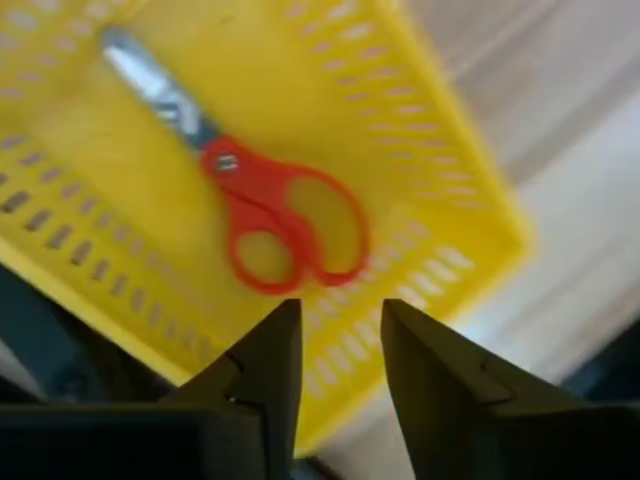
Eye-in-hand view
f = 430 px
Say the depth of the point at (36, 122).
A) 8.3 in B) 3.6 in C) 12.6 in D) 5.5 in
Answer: D
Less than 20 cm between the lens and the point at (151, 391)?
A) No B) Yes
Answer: B
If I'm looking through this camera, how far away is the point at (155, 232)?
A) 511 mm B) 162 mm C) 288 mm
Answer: B
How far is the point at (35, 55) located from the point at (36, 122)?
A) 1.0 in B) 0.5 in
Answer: A
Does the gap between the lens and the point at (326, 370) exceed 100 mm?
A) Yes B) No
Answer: A
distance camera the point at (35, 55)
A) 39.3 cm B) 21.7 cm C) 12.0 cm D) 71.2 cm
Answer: C
